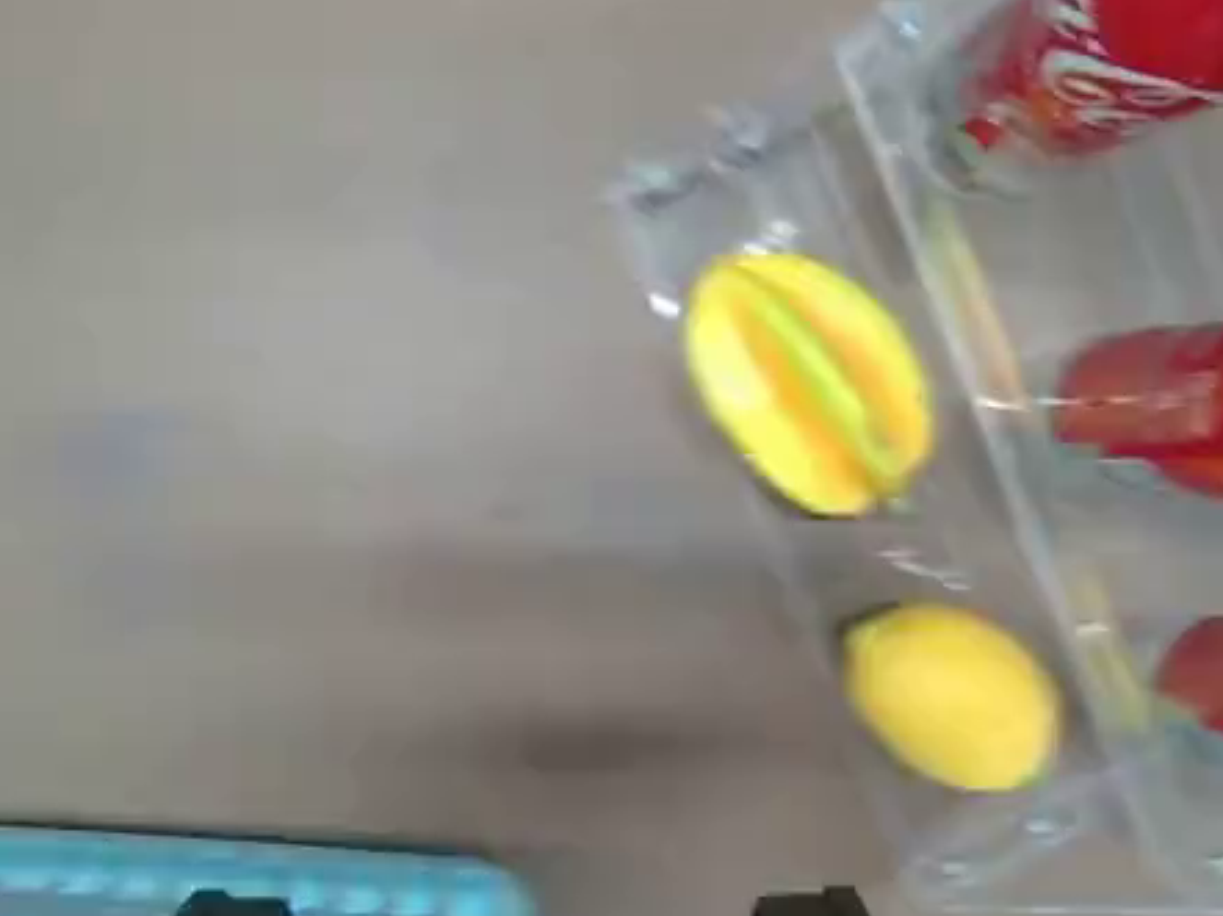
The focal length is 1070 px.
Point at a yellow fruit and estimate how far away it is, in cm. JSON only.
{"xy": [942, 687], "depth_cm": 39.2}
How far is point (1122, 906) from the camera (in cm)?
46.6
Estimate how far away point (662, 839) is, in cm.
44.6
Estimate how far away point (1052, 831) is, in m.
0.458
